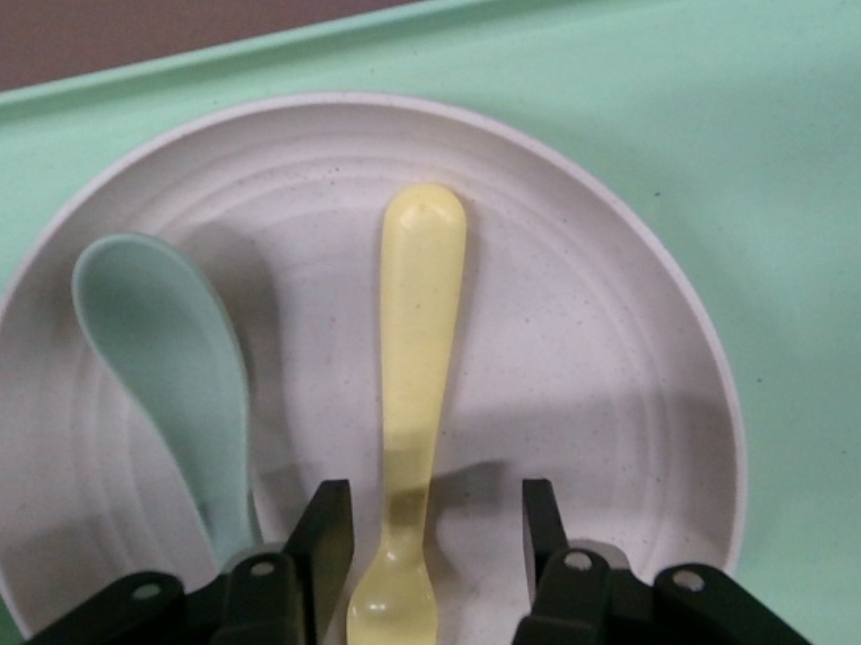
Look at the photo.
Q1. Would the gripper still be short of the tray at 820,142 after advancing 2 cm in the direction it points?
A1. nope

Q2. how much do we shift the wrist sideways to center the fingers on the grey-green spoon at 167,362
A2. Looks like 7.0 cm to the left.

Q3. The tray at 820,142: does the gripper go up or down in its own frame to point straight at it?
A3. It's up.

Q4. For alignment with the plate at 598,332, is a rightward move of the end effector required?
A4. yep

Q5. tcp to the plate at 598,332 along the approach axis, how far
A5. I'd say 1.0 cm.

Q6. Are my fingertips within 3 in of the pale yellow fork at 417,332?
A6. yep

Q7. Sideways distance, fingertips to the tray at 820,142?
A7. Looks like 10.3 cm to the right.

